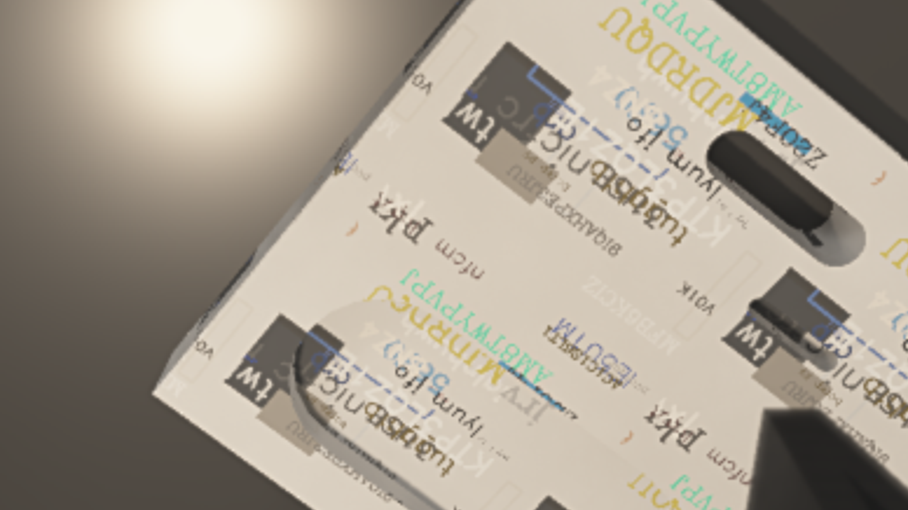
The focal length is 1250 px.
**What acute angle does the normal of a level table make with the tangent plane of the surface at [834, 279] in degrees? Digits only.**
89

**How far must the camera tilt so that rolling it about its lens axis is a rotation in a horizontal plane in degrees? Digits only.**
20

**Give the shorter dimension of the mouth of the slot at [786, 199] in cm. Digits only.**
1.3

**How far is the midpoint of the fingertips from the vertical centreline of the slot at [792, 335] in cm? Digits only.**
11.7

